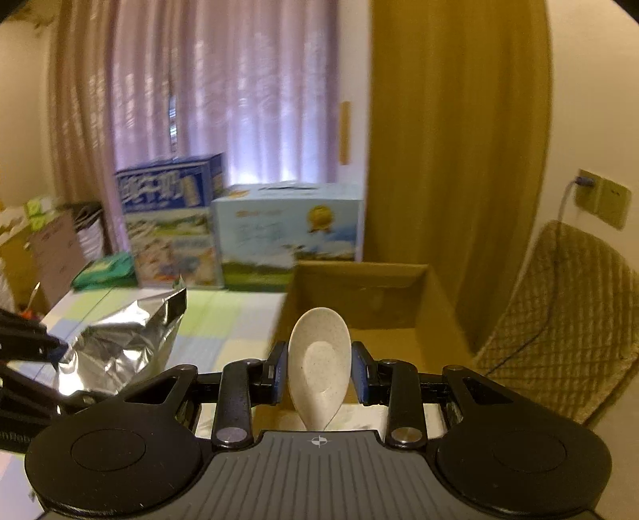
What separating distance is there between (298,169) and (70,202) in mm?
1518

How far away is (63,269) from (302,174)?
1255 mm

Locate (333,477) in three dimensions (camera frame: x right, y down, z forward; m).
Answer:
(0.003, 0.037, 0.046)

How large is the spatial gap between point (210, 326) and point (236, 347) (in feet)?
0.258

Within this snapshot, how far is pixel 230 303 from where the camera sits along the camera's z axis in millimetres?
575

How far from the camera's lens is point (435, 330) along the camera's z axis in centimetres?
38.8

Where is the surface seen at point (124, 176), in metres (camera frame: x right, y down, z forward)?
(-0.385, -0.198, 0.479)

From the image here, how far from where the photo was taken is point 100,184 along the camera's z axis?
1305 mm

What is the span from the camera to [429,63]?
48.5cm

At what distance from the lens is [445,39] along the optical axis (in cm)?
45.2

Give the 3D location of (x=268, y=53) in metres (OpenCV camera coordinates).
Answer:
(-0.233, -1.039, 1.097)

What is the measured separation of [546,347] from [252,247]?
26.88 inches

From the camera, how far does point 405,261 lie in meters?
0.723

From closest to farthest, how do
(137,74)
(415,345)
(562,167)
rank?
(415,345), (562,167), (137,74)

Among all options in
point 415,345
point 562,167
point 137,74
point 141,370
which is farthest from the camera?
point 137,74

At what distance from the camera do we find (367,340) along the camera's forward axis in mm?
482

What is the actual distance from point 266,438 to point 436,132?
0.673 meters

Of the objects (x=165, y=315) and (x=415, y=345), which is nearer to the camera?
(x=165, y=315)

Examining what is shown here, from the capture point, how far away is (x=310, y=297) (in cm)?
48.0

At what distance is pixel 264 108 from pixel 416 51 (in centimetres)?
93.7

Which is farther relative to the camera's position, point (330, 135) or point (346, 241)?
point (330, 135)

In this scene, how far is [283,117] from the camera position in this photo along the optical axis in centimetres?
125.9

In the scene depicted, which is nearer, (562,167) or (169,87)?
(562,167)
